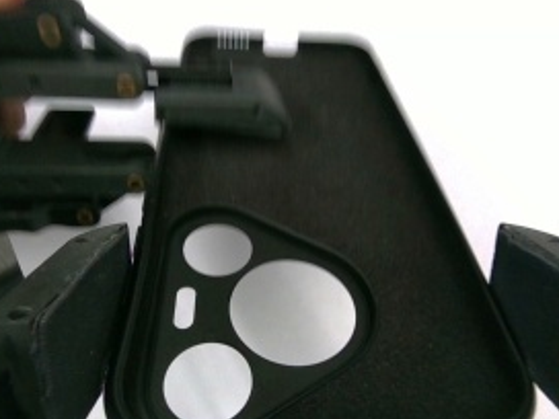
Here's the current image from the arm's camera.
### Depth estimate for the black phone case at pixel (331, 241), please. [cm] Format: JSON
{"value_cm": 10.4}

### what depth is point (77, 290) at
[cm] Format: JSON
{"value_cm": 6.7}

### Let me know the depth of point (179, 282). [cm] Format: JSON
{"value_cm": 9.7}

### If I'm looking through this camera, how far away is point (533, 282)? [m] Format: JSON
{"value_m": 0.080}

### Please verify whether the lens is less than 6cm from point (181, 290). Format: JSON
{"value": false}

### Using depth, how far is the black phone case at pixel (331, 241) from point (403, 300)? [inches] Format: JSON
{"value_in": 0.8}

